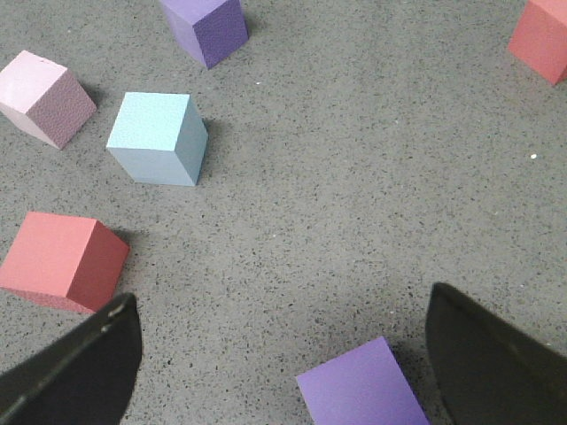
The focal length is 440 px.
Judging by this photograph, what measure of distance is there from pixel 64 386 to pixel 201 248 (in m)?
0.303

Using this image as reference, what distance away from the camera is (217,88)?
0.463 m

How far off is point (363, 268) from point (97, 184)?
0.859ft

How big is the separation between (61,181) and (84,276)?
14.2cm

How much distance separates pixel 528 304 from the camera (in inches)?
13.05

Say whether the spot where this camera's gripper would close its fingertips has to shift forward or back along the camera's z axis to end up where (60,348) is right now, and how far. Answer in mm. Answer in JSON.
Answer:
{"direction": "back", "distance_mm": 31}

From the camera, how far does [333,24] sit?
1.607 feet

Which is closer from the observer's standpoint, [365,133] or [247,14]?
[365,133]

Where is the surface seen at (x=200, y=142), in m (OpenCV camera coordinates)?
(-0.076, -0.056, 0.415)

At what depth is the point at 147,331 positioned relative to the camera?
0.352 m

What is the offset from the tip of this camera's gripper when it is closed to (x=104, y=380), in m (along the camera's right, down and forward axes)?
(-0.041, 0.007, -0.021)

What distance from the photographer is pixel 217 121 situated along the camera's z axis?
443mm

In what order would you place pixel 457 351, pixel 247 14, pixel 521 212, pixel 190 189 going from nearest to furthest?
pixel 457 351
pixel 521 212
pixel 190 189
pixel 247 14

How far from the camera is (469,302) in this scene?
10.2cm

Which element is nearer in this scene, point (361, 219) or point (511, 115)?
point (361, 219)

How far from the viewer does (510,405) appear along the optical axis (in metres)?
0.079

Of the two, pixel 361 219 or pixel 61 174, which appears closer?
pixel 361 219

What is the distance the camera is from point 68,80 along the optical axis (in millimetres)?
420

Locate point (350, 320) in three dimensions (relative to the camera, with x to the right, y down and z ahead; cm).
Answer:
(5.4, 9.1, 33.9)

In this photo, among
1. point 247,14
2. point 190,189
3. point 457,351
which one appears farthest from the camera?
point 247,14

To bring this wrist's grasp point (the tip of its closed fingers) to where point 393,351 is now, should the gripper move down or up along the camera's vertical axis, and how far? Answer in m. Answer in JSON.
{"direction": "down", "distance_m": 0.079}

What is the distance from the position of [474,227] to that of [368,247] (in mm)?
89

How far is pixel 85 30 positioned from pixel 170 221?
0.957ft

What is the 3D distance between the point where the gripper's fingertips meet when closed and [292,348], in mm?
232

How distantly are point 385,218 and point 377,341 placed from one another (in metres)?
0.130

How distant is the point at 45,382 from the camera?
7.4 centimetres

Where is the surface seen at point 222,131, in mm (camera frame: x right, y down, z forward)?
(-58, -71, 437)
